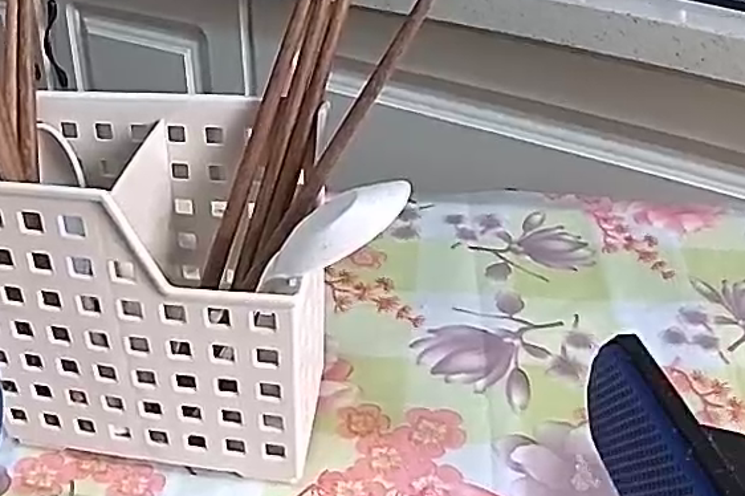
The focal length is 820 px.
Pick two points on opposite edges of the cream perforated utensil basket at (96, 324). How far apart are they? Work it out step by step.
True size ≈ 17.4 cm
Opposite edges: (71, 93), (201, 467)
Size in pixels = √((201 − 71)² + (467 − 93)²) = 396 px
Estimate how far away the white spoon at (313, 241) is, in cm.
30.8
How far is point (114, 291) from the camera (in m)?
0.296
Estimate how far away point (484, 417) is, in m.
0.369
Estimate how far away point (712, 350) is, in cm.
39.5
